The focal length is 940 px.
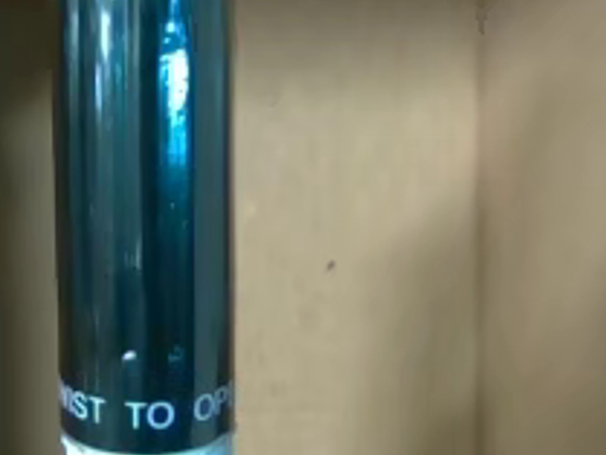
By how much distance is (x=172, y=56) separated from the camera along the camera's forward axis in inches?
2.85

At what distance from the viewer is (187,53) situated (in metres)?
0.07

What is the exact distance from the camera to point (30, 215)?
18.2cm

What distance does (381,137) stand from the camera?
195mm

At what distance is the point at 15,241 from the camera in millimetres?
182

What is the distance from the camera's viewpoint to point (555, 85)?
167mm

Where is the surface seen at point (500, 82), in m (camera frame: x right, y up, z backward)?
(0.035, 0.026, -0.188)

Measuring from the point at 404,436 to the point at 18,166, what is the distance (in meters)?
0.10

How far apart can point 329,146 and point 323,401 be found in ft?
0.17

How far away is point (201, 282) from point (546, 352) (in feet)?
0.36

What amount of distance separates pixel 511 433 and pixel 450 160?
0.180 feet

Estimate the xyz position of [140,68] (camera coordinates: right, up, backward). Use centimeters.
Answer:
(-1.2, 1.2, -7.2)

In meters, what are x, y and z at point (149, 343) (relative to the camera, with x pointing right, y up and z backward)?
(-0.012, -0.009, -0.074)

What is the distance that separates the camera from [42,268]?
0.18 m

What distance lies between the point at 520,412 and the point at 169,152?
125 millimetres

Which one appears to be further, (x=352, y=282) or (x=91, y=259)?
(x=352, y=282)

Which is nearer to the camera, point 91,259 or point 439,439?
point 91,259

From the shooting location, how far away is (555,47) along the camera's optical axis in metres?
0.17

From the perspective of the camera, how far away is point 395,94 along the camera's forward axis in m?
0.20
